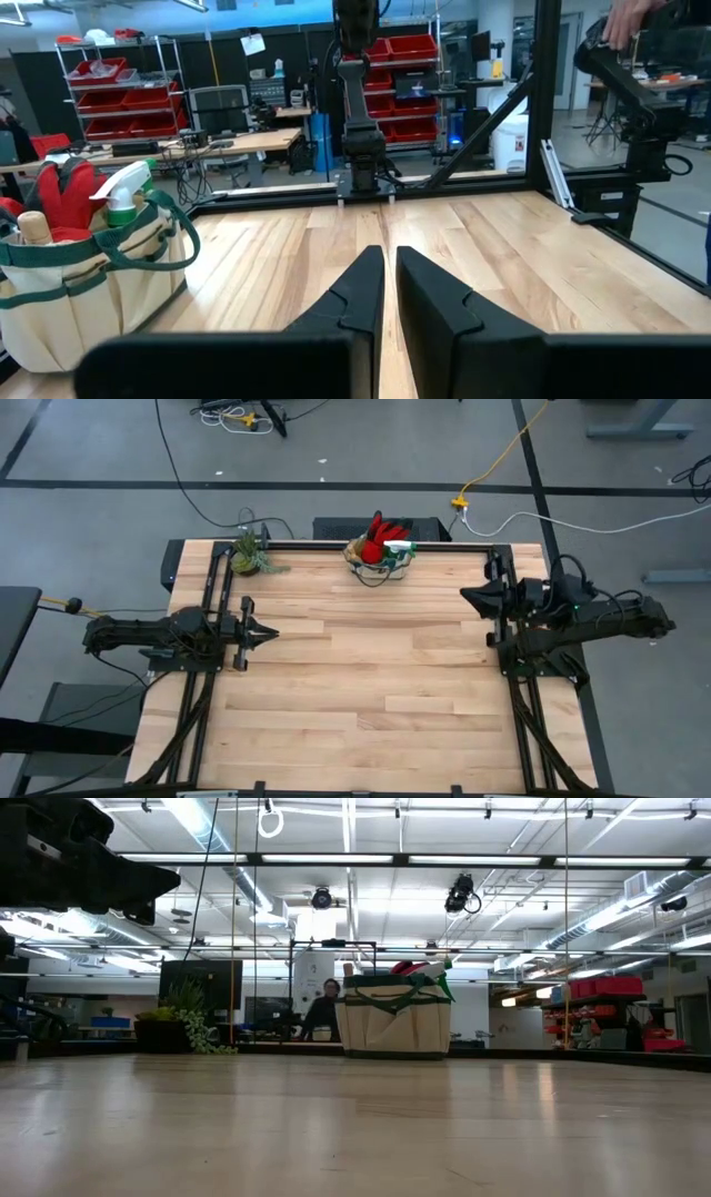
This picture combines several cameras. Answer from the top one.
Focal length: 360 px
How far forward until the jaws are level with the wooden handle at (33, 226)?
Estimated 19.0 cm.
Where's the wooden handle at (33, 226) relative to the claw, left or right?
I'm going with left.
